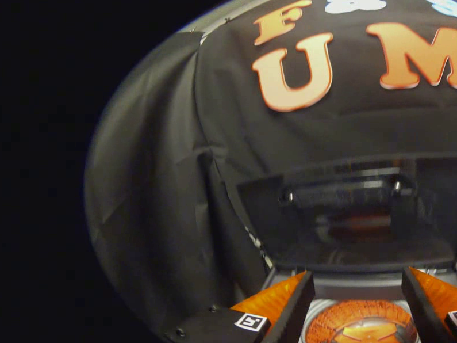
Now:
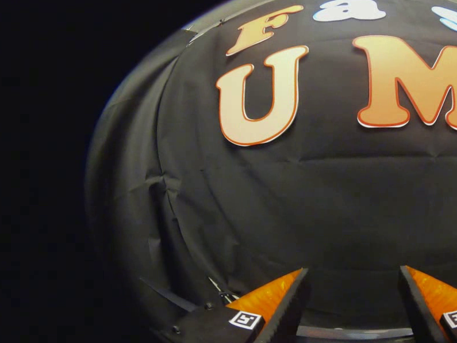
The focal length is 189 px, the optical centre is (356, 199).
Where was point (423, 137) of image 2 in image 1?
[433, 94]
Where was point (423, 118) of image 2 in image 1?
[430, 80]
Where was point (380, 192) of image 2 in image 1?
[404, 136]
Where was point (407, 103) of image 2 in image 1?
[416, 70]
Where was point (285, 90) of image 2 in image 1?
[320, 66]
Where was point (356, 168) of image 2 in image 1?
[383, 118]
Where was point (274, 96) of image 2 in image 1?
[311, 71]
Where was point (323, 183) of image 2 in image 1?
[359, 132]
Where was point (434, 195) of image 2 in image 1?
[446, 137]
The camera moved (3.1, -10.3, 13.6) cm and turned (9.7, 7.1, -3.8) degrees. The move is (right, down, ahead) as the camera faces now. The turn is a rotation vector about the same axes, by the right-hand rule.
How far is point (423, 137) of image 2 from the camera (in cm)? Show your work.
Same point in image 1: (433, 94)
Lens distortion: too large to triangulate
Depth ≈ 40.5 cm
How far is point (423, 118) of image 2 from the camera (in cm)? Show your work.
Same point in image 1: (430, 80)
Lens distortion: too large to triangulate
Depth ≈ 38.7 cm
